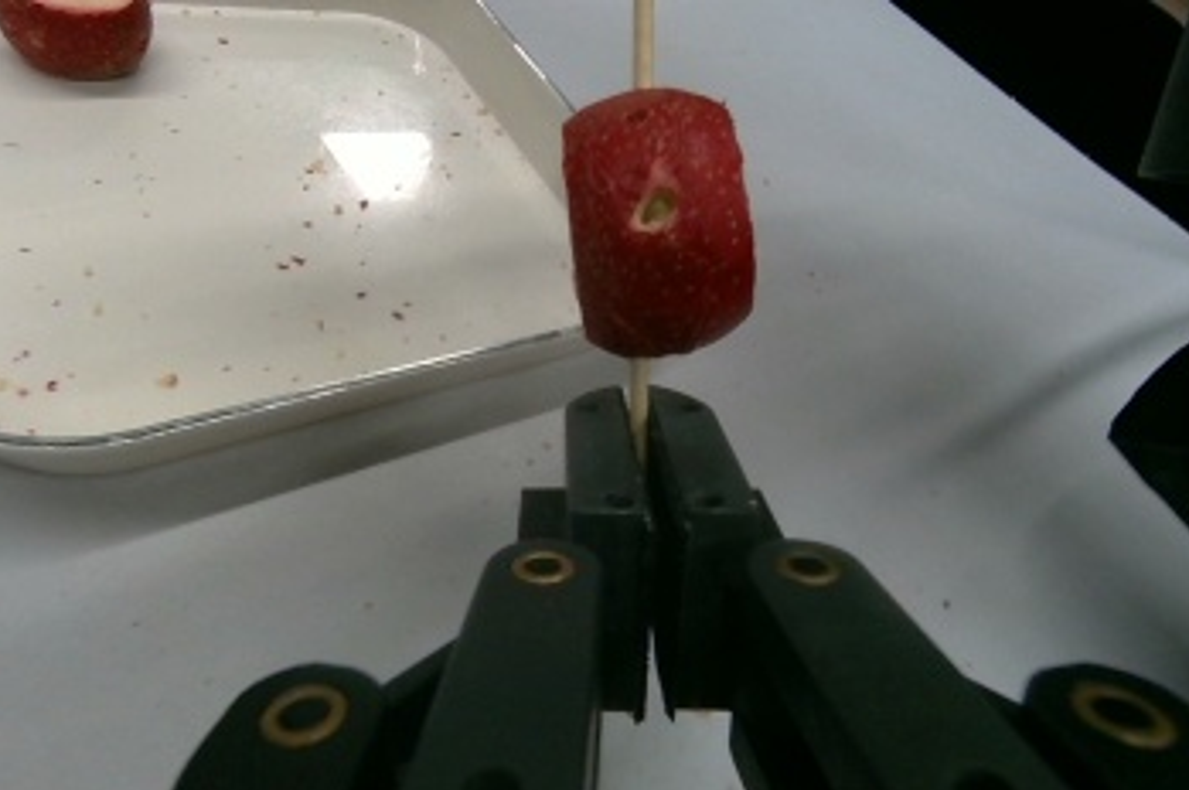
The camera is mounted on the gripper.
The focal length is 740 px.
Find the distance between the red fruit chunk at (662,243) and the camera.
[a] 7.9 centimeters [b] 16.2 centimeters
a
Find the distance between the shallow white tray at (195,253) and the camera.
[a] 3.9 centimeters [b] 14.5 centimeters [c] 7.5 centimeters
b
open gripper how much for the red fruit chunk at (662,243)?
2.0 centimeters
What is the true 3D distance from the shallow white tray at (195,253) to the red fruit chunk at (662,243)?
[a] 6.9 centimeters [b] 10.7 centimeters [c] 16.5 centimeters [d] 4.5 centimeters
b
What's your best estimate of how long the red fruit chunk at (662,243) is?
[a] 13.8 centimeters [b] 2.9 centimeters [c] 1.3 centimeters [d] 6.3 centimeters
b
